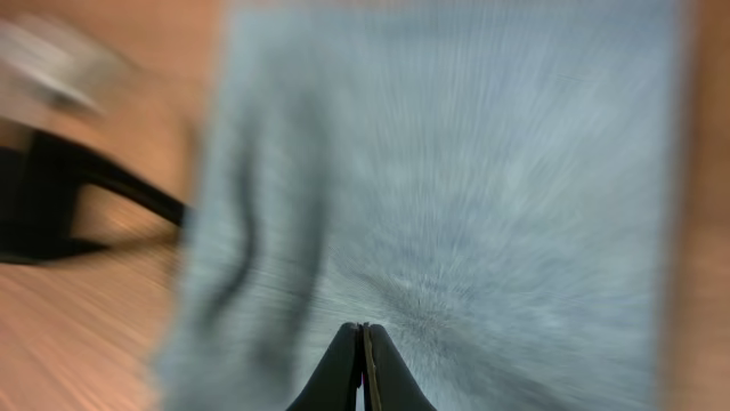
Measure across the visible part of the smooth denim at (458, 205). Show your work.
Physical span: about 30.9 cm
Edges: (194, 205), (671, 205)
Span in pixels = 671 - 194 = 477 px
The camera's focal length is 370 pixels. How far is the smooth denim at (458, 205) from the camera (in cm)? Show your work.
Depth = focal length * physical span / span in pixels = 370 * 30.9 / 477 = 24.0 cm
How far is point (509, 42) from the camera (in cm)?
22.4
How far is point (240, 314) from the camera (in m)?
0.27
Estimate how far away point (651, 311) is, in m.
0.19
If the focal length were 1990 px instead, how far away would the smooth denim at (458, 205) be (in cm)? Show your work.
Depth = focal length * physical span / span in pixels = 1990 * 30.9 / 477 = 128.9 cm
